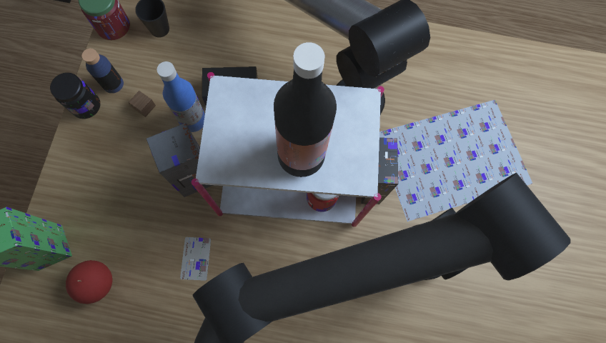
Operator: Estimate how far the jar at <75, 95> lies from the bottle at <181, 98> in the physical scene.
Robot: 23.7 cm
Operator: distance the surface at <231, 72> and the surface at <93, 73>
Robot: Approximately 28.2 cm.
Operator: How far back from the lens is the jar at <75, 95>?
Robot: I'd say 91.7 cm.
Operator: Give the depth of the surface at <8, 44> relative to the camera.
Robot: Close to 209.6 cm.
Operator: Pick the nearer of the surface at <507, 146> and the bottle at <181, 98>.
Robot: I'd say the bottle at <181, 98>.
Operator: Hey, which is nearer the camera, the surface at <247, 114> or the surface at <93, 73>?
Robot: The surface at <247, 114> is the nearer one.
